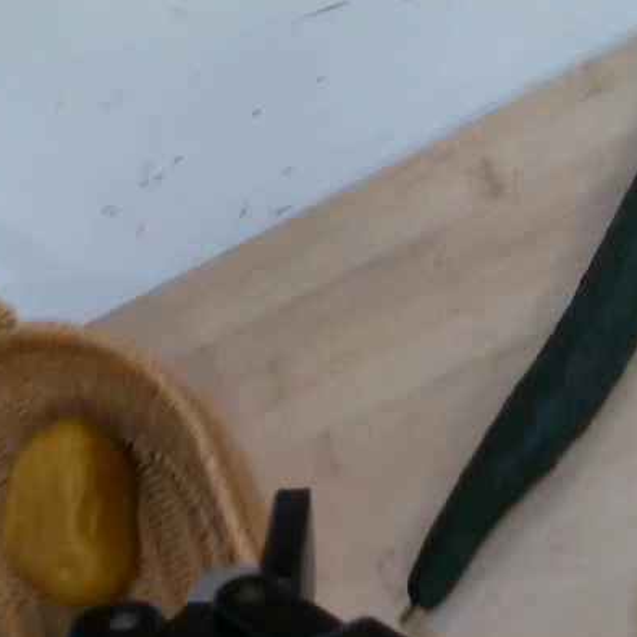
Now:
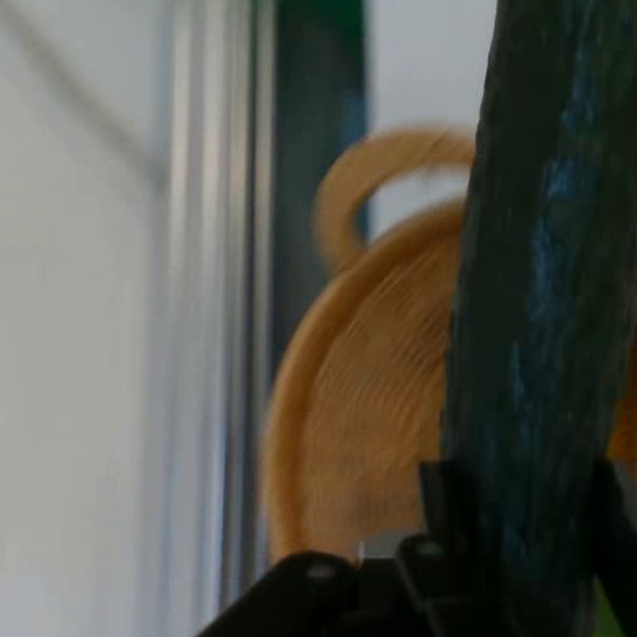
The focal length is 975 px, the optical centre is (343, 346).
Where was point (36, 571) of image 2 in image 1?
out of view
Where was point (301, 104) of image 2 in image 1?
out of view
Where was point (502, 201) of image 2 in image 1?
moved
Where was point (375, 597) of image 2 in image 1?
on the gripper
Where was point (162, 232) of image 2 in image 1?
out of view
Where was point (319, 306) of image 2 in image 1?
out of view
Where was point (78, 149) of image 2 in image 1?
out of view
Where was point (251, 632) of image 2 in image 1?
on the gripper
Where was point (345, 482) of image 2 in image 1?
out of view
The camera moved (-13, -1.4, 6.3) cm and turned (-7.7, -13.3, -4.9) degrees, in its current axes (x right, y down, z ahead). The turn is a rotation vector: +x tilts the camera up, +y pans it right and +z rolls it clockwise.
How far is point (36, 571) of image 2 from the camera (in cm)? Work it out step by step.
Same point in image 1: out of view, so can't triangulate
Depth by eye ≈ 57.8 cm
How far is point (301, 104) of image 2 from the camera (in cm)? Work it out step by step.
Same point in image 1: out of view, so can't triangulate
Depth by eye ≈ 75.0 cm
